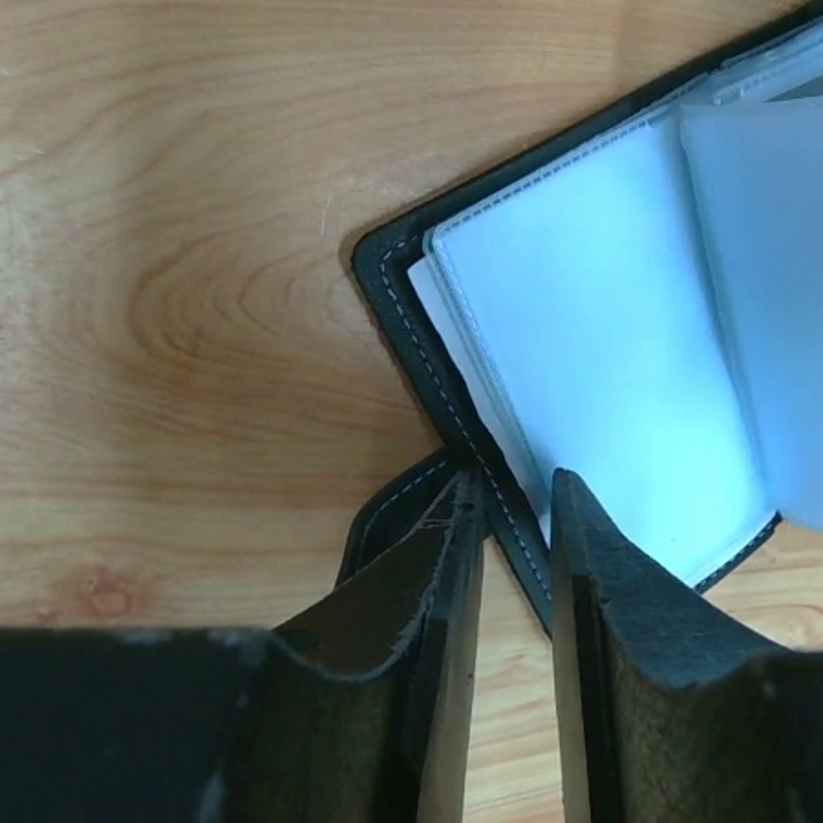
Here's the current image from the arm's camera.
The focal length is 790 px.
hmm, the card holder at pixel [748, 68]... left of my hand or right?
right

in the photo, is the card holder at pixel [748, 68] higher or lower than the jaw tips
higher

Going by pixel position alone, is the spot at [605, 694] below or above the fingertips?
below

